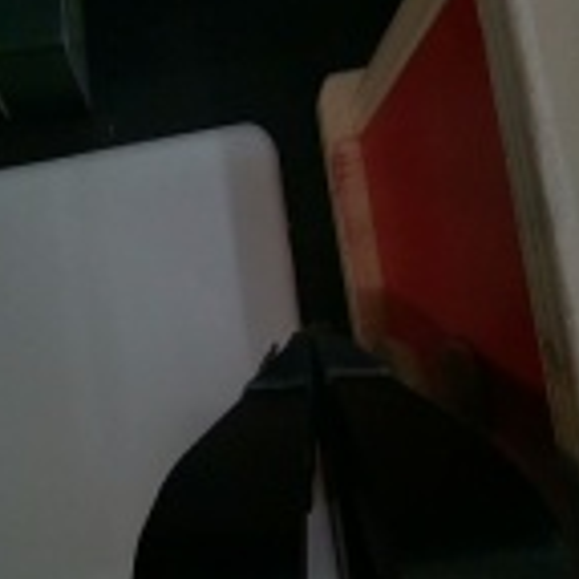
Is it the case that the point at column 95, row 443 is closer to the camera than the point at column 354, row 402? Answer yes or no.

no

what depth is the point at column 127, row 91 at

0.180 m

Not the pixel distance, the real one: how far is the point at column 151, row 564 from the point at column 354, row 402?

0.044 m

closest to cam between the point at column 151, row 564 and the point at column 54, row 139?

the point at column 151, row 564

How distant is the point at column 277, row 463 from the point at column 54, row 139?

0.118 m

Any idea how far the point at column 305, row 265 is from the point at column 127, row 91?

0.063 m

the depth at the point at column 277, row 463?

0.088 m

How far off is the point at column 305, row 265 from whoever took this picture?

0.184 m

